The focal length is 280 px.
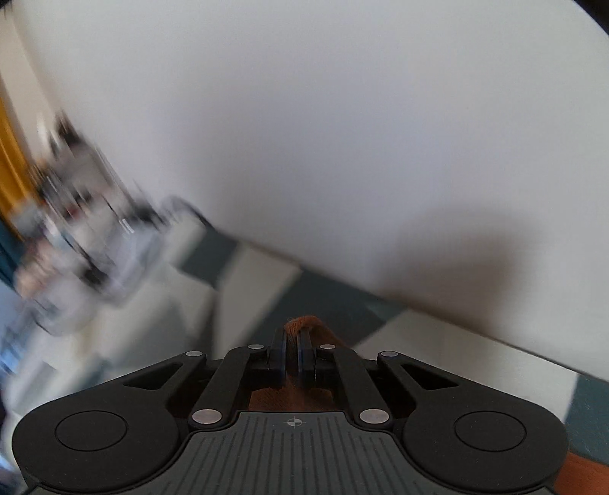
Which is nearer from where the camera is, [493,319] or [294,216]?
[493,319]

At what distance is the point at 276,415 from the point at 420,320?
0.596 feet

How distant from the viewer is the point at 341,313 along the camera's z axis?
241 mm

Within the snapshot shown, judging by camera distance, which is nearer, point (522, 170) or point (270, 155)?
point (522, 170)

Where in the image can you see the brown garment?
(300, 324)

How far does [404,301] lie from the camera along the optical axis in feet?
0.725

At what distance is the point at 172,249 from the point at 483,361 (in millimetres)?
414

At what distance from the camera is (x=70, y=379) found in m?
0.313

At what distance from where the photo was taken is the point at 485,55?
66 millimetres

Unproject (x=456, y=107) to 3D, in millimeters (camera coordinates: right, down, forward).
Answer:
(69, -65, 93)

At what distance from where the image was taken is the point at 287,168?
0.653ft

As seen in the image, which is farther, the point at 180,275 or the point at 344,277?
the point at 180,275

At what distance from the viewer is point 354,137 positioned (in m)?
0.143

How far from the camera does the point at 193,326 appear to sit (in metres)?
0.289

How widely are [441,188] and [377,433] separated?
12.3cm

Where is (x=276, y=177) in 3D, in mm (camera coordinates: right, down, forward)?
(-11, -65, 215)

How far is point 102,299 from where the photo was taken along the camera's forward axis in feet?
1.354

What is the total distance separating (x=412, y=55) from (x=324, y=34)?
42 mm
